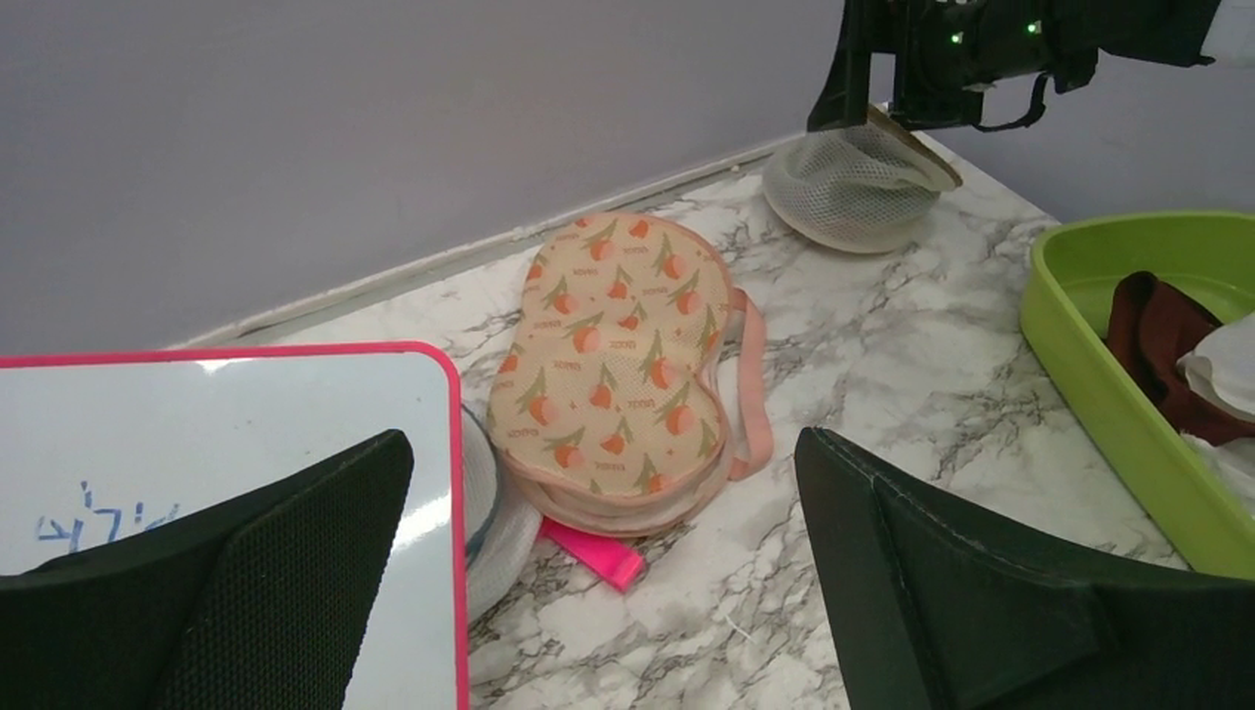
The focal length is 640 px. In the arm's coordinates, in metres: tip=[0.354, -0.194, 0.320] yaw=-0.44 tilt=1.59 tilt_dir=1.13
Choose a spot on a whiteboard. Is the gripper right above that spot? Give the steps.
Whiteboard: at (136, 440)
Going straight down, the gripper lands: below the image
Offset right in the image ~ -0.233 m
Offset up in the image ~ 0.098 m
Image right, in the arm's axes = (cos(yaw), sin(yaw)) = (cos(-0.44), sin(-0.44)) = (0.905, -0.426)
Image up, in the arm's axes = (-sin(yaw), cos(yaw)) = (0.426, 0.905)
Move = offset right * image right + offset up * image up = -0.233 * (0.905, -0.426) + 0.098 * (0.426, 0.905) = (-0.169, 0.188) m
New position = tip + move = (0.354, -0.194) + (-0.169, 0.188) = (0.185, -0.006) m
Length of the move = sqrt((-0.169)**2 + 0.188**2) = 0.253 m
Lined up (within 0.02 m)? 0.253 >= 0.02, so no
